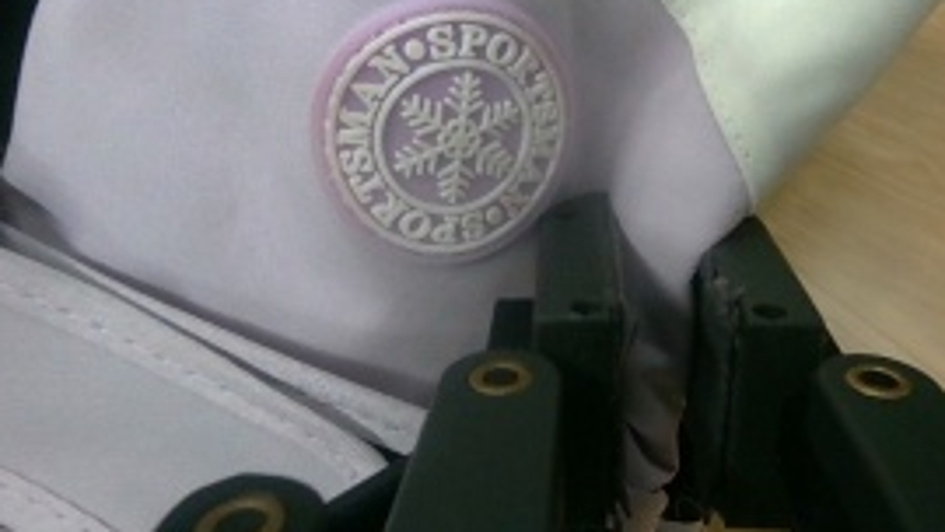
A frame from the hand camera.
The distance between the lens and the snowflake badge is 8.9 centimeters.
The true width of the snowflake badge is 2.8 centimeters.
